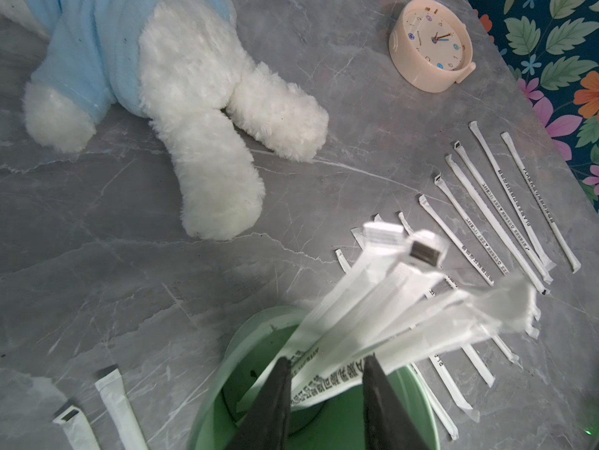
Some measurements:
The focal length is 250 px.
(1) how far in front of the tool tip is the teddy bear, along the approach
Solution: Around 14.7 centimetres forward.
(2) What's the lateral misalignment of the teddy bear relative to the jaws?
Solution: 12.1 centimetres to the left.
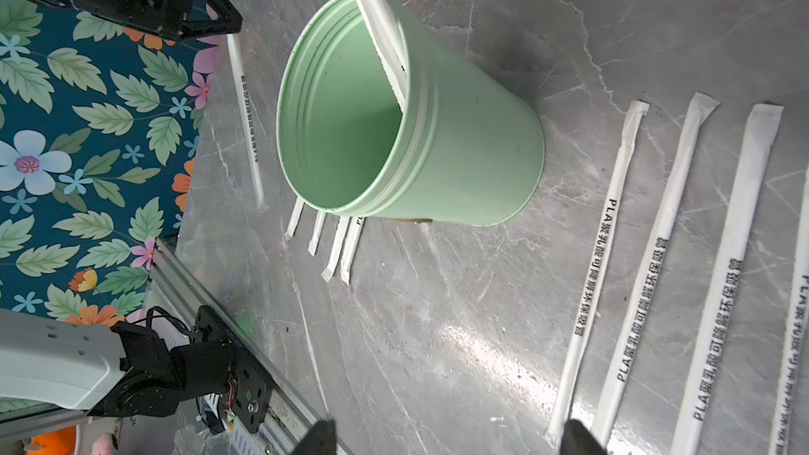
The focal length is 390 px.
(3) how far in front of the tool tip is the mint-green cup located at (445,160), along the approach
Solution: Around 13.0 centimetres forward.
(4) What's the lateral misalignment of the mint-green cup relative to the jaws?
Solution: 0.4 centimetres to the right.
